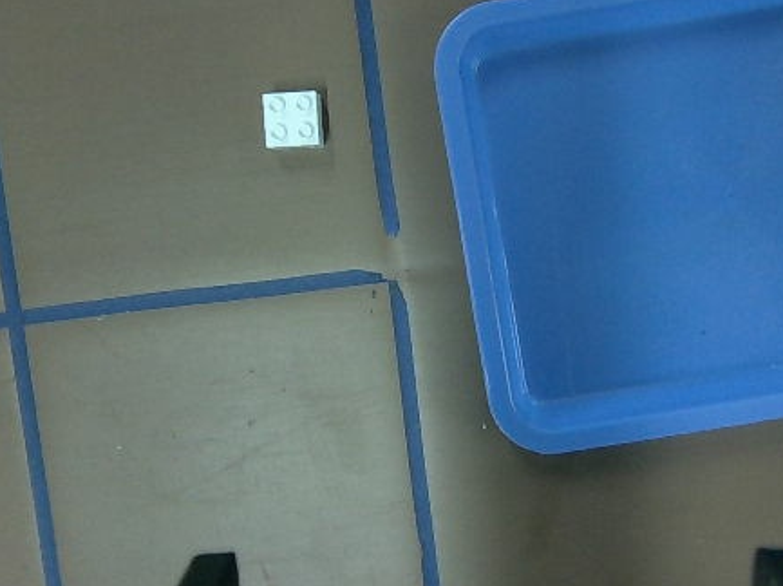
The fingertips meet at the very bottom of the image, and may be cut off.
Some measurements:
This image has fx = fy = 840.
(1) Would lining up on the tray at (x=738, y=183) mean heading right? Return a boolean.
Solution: True
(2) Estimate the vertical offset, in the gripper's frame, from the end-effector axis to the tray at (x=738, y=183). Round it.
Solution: 6 centimeters up
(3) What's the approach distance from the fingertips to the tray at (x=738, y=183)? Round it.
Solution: Roughly 36 centimeters
